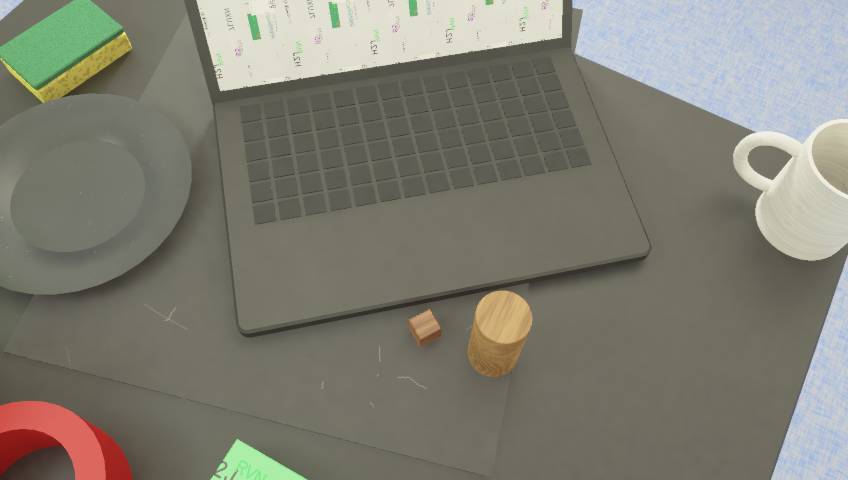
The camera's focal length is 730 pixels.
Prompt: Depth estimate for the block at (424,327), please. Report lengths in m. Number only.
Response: 0.501

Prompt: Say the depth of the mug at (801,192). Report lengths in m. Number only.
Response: 0.505

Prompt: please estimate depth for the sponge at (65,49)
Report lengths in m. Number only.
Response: 0.599

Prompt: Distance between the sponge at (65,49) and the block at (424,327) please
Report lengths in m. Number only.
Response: 0.379

